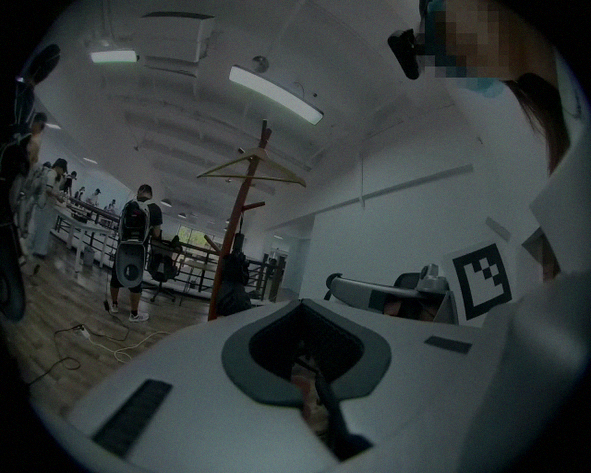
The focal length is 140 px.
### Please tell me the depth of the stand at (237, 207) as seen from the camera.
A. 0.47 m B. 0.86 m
A. 0.47 m

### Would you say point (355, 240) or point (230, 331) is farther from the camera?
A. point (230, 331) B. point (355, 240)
B. point (355, 240)

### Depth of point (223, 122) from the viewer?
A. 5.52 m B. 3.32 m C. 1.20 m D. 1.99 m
D. 1.99 m

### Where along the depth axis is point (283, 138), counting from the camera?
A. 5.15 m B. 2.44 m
B. 2.44 m

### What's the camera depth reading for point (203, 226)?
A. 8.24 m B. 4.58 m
B. 4.58 m

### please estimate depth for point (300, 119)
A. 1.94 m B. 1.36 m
A. 1.94 m

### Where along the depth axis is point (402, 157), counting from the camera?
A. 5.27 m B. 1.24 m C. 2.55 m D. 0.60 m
B. 1.24 m

